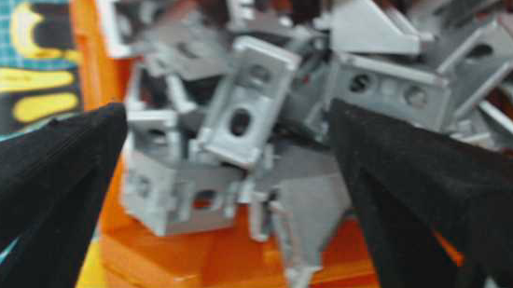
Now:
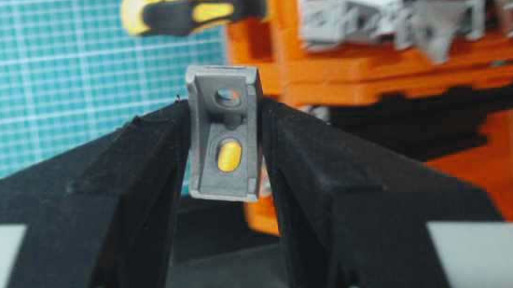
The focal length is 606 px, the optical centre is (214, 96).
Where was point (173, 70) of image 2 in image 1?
hidden
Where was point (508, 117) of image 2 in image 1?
hidden
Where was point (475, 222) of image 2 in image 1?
on the gripper
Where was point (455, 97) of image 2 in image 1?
hidden
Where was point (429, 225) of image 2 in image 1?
on the gripper
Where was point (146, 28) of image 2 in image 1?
out of view
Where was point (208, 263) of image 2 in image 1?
out of view
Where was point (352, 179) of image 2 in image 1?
on the gripper
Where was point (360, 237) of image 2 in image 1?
on the gripper
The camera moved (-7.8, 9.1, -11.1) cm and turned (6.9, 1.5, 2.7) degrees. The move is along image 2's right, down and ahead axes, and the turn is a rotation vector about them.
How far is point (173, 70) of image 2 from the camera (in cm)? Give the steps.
Same point in image 1: hidden, so can't triangulate
Depth ≈ 54.0 cm
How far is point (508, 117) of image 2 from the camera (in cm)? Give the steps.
Same point in image 1: hidden, so can't triangulate
Depth ≈ 40.3 cm
